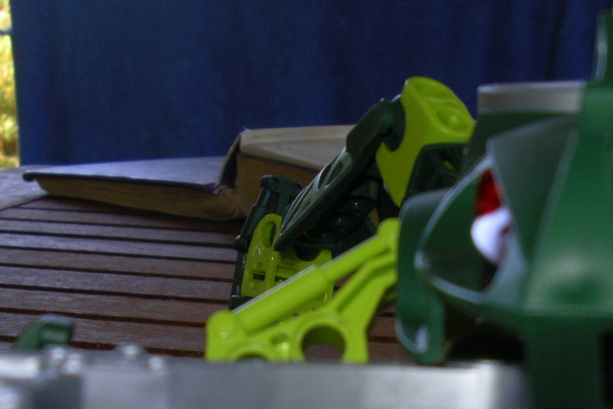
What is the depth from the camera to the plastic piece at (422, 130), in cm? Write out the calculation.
Edge pixels: (380, 175), (460, 99)
True span parallel to the image plane ≈ 2.0 cm
Apparent span = √((460 - 380)² + (175 - 99)²) = 110 px
Focal length ≈ 1450 px
Distance from the camera = focal length · true span / apparent span = 1450 · 2.0 / 110 = 26.4 cm
